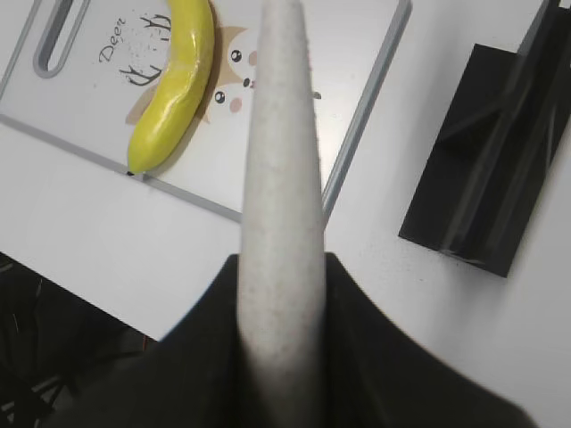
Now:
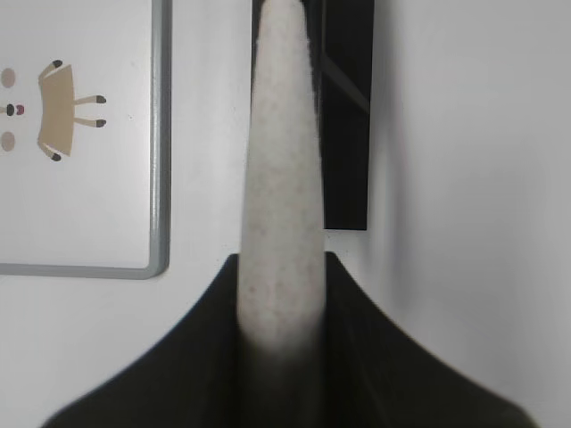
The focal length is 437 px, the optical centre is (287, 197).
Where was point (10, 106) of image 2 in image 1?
[247, 80]
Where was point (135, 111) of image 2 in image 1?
[339, 113]
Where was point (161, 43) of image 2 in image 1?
[380, 67]
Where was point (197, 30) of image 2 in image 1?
[413, 65]
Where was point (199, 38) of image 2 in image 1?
[412, 72]
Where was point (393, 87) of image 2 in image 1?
out of view
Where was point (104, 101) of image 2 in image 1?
[320, 97]
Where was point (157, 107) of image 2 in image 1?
[358, 115]
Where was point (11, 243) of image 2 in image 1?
[207, 183]
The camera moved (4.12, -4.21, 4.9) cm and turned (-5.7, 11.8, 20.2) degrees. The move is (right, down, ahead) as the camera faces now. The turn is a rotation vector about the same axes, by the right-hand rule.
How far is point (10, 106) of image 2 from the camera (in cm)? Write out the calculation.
In image 1: (247, 80)
Lens distortion: small
Without the rotation = (247, 80) rotated by (5.7, -11.8, -20.2) degrees = (102, 65)
Parallax in x = 102 - 10 = 92 px
Pixels from centre = 102 - 287 = -185 px
Depth = (focal length * move right - pixels from centre * move ahead) / parallax = (437 * 4.12 - (-185) * 4.9) / 92 = (1800.44 - (-906.5)) / 92 = 2706.94 / 92 = 29.4 cm
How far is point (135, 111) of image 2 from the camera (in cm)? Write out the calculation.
In image 1: (339, 113)
Lens distortion: small
Without the rotation = (339, 113) rotated by (5.7, -11.8, -20.2) degrees = (210, 70)
Parallax in x = 210 - 135 = 75 px
Pixels from centre = 210 - 287 = -77 px
Depth = (focal length * move right - pixels from centre * move ahead) / parallax = (437 * 4.12 - (-77) * 4.9) / 75 = (1800.44 - (-377.3)) / 75 = 2177.74 / 75 = 29.0 cm
